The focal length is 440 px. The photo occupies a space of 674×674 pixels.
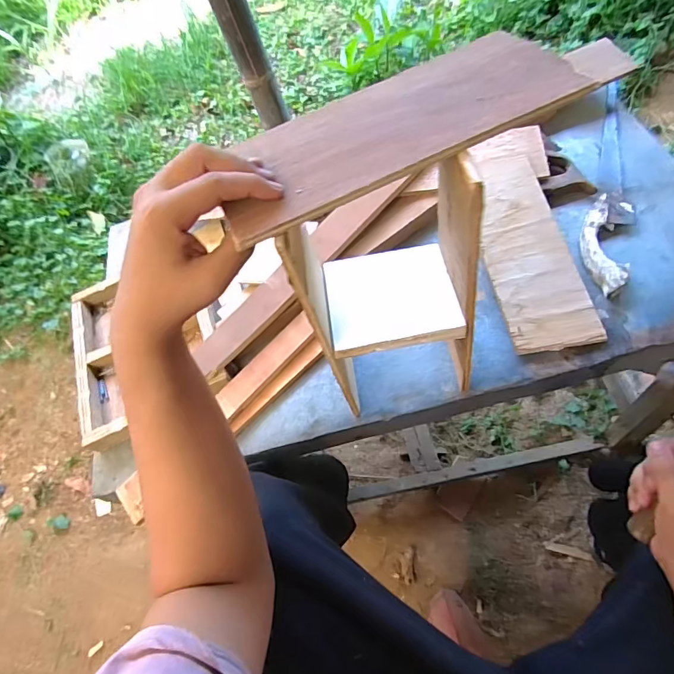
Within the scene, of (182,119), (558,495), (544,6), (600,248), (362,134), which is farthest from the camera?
(182,119)

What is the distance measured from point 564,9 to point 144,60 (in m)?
1.649

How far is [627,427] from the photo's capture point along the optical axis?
2.871ft

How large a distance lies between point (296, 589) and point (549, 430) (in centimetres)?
79.8

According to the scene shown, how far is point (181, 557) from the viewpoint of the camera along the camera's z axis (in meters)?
0.351

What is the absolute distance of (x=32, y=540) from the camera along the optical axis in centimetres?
117.1

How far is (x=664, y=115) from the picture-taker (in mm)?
1273

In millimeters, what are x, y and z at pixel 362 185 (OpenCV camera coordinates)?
(18, -109, 318)

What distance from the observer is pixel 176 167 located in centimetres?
30.8

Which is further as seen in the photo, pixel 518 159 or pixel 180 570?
pixel 518 159

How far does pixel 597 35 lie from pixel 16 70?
2.523 meters

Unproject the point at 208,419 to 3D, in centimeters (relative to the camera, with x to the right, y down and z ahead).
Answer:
(-10.5, 6.7, 36.1)

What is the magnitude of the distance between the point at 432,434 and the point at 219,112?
1647 millimetres

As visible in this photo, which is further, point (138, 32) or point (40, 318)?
point (138, 32)

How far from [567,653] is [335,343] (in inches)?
16.57

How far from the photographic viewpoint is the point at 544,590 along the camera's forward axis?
911 millimetres

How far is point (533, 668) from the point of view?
18.51 inches

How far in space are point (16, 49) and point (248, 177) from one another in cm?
269.8

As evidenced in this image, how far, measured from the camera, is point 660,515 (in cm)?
40.5

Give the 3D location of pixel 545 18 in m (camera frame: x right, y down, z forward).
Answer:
(0.702, -1.073, 1.491)

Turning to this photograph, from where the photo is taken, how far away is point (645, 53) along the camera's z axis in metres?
1.284

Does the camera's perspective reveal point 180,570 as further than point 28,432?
No

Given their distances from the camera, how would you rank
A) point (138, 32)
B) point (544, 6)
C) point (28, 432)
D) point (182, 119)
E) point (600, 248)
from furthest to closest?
1. point (138, 32)
2. point (182, 119)
3. point (544, 6)
4. point (28, 432)
5. point (600, 248)
